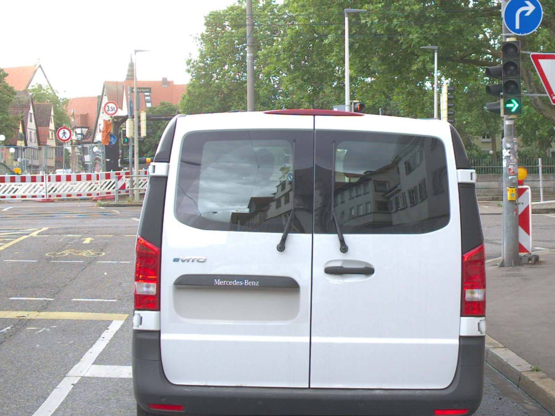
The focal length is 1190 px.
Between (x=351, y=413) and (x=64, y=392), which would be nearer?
(x=351, y=413)

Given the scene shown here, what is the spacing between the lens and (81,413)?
7594mm

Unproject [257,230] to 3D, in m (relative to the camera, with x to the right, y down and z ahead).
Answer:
(-0.10, 0.11, 5.85)

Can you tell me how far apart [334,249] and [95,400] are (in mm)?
3009

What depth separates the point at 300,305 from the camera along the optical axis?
228 inches

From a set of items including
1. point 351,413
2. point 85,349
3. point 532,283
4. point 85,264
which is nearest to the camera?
point 351,413

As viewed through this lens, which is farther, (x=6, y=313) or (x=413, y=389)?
(x=6, y=313)

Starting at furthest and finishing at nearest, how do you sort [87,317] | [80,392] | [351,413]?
[87,317]
[80,392]
[351,413]

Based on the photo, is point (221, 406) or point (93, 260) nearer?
point (221, 406)

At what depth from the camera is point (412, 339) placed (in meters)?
5.82

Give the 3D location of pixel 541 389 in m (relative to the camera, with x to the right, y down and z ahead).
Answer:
(1.84, 1.25, 8.25)

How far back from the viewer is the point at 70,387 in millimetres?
8445

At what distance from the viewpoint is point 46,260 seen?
59.9 ft

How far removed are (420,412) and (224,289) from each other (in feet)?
3.69

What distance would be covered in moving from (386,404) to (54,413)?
2.71 meters

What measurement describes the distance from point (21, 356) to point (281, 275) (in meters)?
4.62

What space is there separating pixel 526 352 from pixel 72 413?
3.92 metres

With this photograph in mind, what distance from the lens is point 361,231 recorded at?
5.84 metres

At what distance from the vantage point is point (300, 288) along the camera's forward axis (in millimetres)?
5803

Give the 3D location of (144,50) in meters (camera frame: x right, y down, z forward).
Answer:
(-4.51, -5.29, 40.20)

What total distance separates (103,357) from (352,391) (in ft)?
14.1

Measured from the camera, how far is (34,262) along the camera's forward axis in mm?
17907

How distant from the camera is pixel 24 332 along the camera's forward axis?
1106cm
